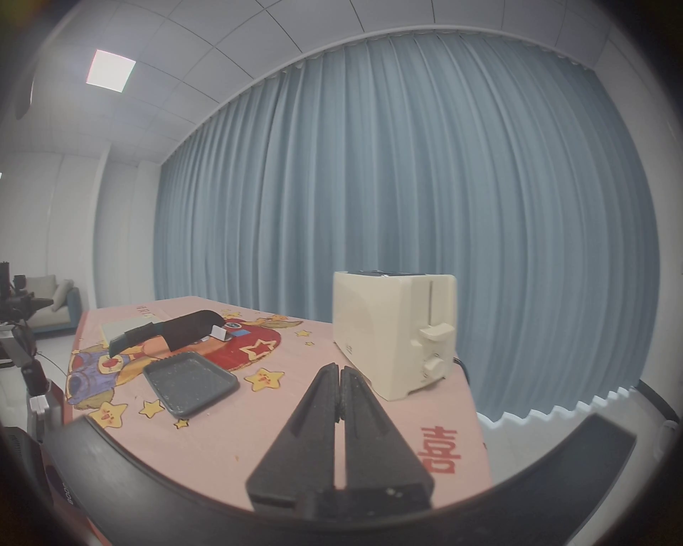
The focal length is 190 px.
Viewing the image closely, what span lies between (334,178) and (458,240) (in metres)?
0.744

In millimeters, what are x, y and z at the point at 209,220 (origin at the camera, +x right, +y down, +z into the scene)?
(-1291, -511, 1539)

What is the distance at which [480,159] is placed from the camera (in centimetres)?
67.8

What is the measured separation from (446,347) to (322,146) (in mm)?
1228

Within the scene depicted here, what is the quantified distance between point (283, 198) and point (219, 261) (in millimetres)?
875

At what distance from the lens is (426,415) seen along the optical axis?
0.561ft

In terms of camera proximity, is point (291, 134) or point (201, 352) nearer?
point (201, 352)

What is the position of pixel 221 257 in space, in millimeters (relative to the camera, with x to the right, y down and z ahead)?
(-1071, -132, 1470)

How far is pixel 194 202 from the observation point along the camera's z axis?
1.686m

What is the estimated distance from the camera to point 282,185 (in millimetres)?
1194

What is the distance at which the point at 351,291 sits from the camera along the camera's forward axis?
30.0 cm

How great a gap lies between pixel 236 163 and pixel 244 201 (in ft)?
1.478

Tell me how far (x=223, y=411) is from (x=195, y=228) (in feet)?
7.172

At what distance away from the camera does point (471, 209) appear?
28.76 inches

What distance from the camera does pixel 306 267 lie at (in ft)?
3.667

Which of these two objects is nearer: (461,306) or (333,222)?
(461,306)

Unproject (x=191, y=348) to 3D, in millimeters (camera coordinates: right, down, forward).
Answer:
(-311, 159, 302)

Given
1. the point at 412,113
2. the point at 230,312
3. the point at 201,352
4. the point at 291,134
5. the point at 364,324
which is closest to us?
the point at 364,324

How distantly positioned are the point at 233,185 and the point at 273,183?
0.523 m

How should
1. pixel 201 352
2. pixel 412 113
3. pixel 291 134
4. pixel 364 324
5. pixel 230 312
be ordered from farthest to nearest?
pixel 291 134, pixel 412 113, pixel 230 312, pixel 201 352, pixel 364 324

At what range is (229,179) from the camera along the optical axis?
1.412 meters

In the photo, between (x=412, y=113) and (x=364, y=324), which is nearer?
(x=364, y=324)

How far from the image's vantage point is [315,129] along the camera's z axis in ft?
3.334
